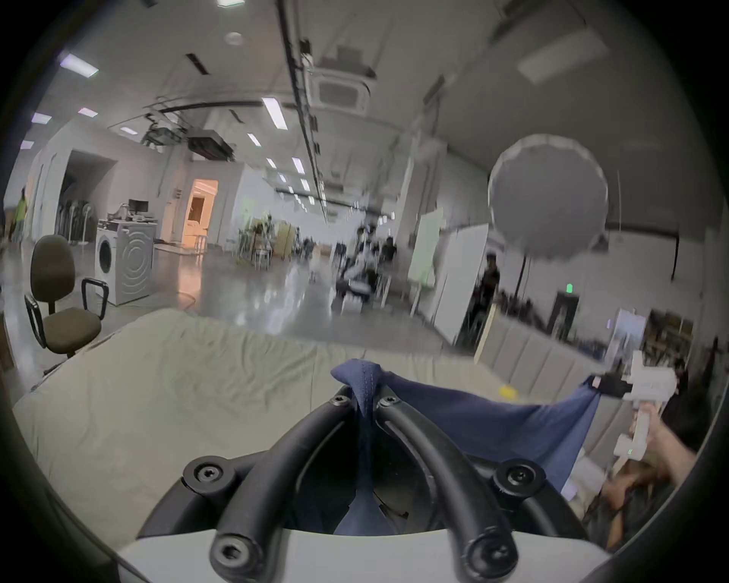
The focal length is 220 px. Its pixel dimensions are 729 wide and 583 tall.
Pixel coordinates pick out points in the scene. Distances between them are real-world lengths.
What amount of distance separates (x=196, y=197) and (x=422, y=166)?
7.234m

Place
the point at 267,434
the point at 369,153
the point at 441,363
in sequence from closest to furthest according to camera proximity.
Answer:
the point at 267,434
the point at 441,363
the point at 369,153

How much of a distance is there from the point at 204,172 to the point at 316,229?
445.3 cm

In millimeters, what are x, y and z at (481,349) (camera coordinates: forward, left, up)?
(1267, -771, -377)

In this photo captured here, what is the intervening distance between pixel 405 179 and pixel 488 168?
9.875ft

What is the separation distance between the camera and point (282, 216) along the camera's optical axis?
694.4cm

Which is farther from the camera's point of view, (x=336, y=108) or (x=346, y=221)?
(x=346, y=221)

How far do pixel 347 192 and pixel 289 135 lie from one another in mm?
2961

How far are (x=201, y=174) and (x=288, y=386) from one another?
25.722 feet

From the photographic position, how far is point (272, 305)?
2922mm

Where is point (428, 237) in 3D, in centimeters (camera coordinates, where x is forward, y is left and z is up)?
(424.5, -131.7, 114.2)

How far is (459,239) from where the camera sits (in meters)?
3.372

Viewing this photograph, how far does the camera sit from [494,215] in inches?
45.63

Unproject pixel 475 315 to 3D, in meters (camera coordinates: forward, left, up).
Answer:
(3.782, -2.105, -0.444)

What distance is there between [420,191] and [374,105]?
9.308 feet

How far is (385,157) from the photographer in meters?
6.656

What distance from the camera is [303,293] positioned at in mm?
3934

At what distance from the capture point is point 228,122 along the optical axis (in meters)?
4.531

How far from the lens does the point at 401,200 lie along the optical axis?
5.963m

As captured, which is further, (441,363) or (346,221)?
(346,221)

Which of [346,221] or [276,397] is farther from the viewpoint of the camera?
[346,221]

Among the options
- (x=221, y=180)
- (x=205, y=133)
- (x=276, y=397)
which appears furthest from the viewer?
(x=221, y=180)

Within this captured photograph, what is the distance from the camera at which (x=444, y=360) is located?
1.185m
